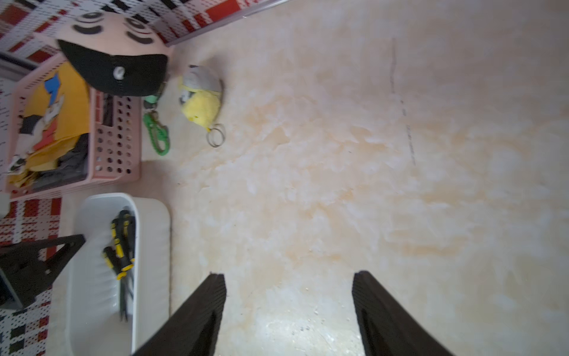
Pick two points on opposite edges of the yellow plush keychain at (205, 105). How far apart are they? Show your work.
Physical size ≈ 5.6 cm
Edge pixels: (181, 107), (220, 105)
Size in pixels = √((220 − 181)² + (107 − 105)²) = 39 px
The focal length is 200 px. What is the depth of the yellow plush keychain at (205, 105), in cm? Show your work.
Distance = focal length × physical size / size in pixels = 200 × 5.6 / 39 = 28.7 cm
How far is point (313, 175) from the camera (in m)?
0.264
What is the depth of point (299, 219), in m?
0.266
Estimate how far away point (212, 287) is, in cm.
8.4
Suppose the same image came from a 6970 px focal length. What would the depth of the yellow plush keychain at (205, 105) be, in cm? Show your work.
Distance = focal length × physical size / size in pixels = 6970 × 5.6 / 39 = 1000.8 cm
